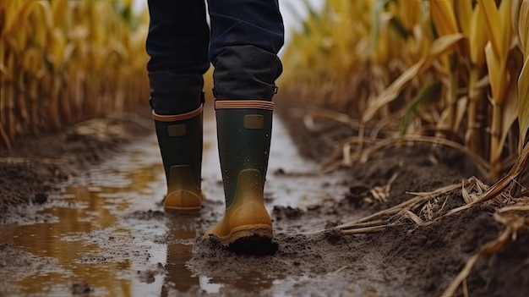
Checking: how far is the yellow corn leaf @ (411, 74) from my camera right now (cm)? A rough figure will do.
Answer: Approximately 344 cm.
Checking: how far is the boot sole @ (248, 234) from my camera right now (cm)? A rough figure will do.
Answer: Approximately 241 cm.
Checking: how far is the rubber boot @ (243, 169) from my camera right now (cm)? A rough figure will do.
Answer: Approximately 249 cm.
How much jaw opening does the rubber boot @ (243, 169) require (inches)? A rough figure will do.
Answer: Approximately 4 in.
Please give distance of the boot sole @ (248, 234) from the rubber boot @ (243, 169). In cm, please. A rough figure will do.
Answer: Approximately 15 cm.
